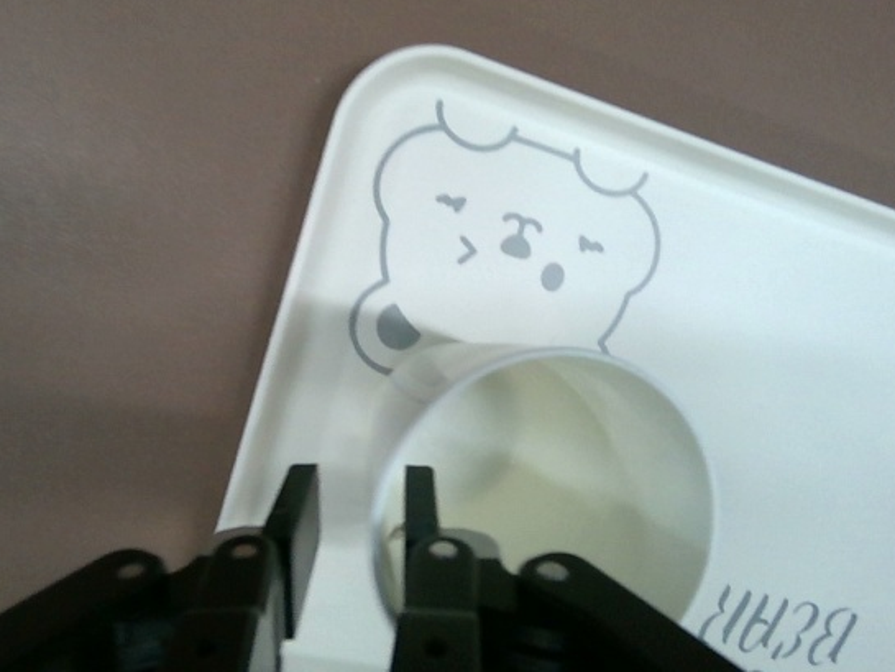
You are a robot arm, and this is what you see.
From the wrist cam's point of view, where is the tray @ column 495, row 204 relative to the gripper's aim, horizontally and vertically? Report lengths in centimeters. A rough figure will do. 4 to the right, 8 up
How far in the gripper's pointing direction does the tray @ column 495, row 204 lie beyond the fingertips? Report lengths in centimeters. A rough figure will do. Just the number. 5
